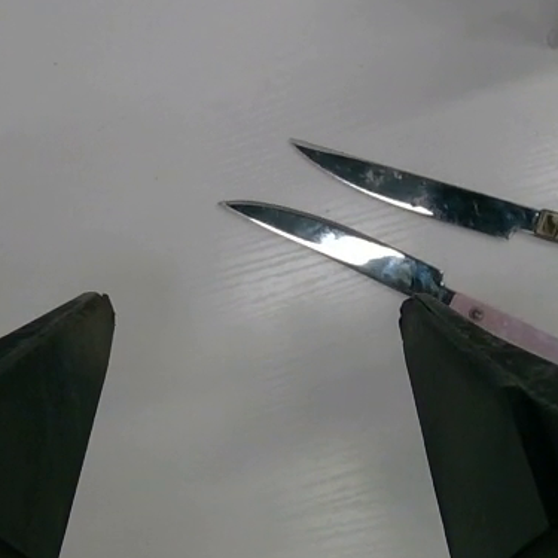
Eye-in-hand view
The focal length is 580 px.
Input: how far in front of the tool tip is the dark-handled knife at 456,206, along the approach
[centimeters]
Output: 9.8 cm.
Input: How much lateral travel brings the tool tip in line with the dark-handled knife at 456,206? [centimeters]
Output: 8.9 cm right.
